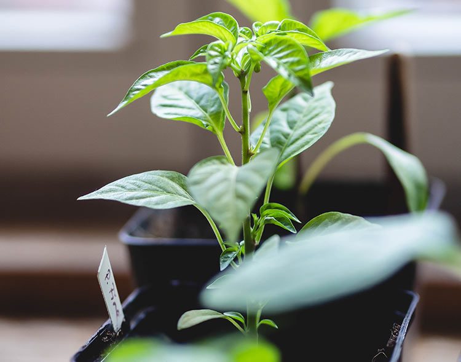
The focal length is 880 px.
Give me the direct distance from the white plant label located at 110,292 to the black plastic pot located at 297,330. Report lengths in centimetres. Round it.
11 centimetres

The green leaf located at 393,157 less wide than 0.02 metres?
no

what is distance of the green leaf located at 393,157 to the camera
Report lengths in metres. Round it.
0.44 metres

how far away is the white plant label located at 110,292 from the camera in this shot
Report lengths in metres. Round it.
0.40 metres

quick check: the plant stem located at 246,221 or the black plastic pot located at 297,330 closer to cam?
the plant stem

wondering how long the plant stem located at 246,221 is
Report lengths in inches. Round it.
5 inches

